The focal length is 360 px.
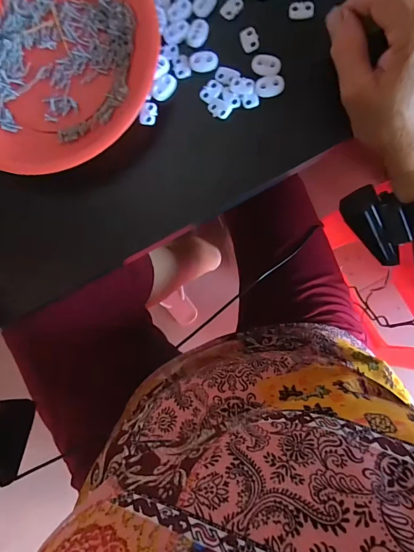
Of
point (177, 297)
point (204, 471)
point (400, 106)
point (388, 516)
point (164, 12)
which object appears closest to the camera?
point (388, 516)

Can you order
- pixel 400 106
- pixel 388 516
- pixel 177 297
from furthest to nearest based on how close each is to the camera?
pixel 177 297 → pixel 400 106 → pixel 388 516

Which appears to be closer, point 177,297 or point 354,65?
point 354,65

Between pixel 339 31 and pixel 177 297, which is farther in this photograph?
pixel 177 297

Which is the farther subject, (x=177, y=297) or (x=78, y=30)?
(x=177, y=297)

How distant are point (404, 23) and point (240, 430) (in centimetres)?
26.6

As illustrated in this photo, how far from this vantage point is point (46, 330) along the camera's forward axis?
40.9 centimetres

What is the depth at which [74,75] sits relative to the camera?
311 mm

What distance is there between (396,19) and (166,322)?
35.54 inches

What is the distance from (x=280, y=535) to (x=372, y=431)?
0.070m

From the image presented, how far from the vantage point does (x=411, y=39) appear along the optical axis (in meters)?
0.216

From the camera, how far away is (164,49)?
30.1cm

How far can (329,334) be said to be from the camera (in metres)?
0.431

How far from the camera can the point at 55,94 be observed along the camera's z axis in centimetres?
31.2

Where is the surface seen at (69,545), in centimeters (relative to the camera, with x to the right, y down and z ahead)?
(-7.2, 14.1, 18.8)

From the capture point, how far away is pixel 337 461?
0.181m

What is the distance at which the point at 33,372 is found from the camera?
399 millimetres

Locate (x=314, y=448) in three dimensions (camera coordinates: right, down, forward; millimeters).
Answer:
(56, 90, 189)

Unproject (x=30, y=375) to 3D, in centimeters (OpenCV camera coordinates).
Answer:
(-19.5, 11.0, 39.7)

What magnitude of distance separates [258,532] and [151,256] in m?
0.378

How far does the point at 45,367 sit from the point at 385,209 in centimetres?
37.8

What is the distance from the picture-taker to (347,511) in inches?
6.45
